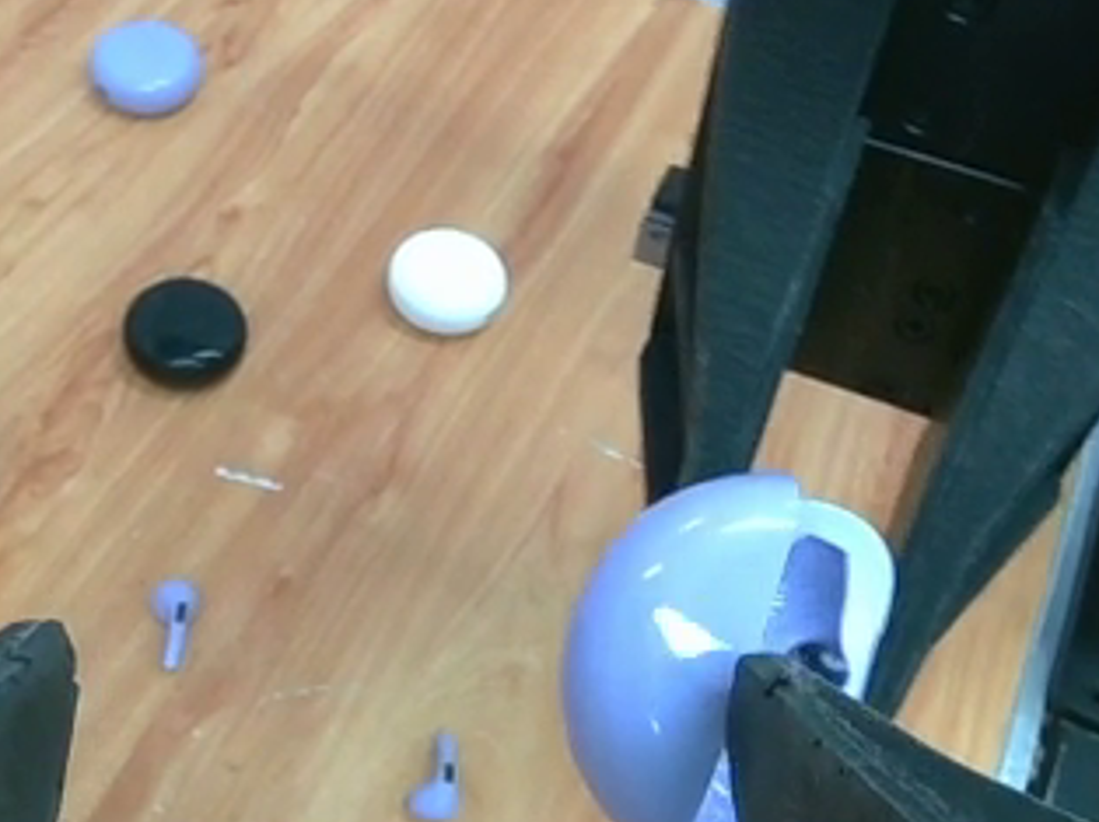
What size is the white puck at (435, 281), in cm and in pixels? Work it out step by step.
Actual size ~ 4.8 cm
Endpoints: (390, 281), (505, 281)
Size in pixels = 505 - 390 = 115 px
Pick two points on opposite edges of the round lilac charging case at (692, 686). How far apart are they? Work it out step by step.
Actual size ~ 4.5 cm
Endpoints: (612, 817), (807, 502)
Size in pixels = sqrt((807 - 612)**2 + (817 - 502)**2) = 370 px
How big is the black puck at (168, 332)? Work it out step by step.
Actual size ~ 4.7 cm
Endpoints: (124, 332), (246, 332)
Size in pixels = 246 - 124 = 122 px
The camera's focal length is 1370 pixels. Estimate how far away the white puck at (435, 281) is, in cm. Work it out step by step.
Distance from the camera = focal length * actual size / size in pixels = 1370 * 4.8 / 115 = 57.2 cm
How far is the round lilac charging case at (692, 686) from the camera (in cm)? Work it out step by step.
Distance from the camera = focal length * actual size / size in pixels = 1370 * 4.5 / 370 = 16.7 cm
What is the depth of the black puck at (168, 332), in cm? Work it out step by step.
Distance from the camera = focal length * actual size / size in pixels = 1370 * 4.7 / 122 = 52.8 cm
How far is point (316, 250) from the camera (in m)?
0.589
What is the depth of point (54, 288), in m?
0.563
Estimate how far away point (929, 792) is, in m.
0.099
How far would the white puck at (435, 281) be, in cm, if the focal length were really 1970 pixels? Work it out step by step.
Distance from the camera = focal length * actual size / size in pixels = 1970 * 4.8 / 115 = 82.2 cm
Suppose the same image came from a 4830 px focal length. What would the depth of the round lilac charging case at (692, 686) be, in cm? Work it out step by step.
Distance from the camera = focal length * actual size / size in pixels = 4830 * 4.5 / 370 = 58.7 cm
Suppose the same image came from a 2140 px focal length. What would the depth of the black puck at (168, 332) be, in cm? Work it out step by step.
Distance from the camera = focal length * actual size / size in pixels = 2140 * 4.7 / 122 = 82.4 cm
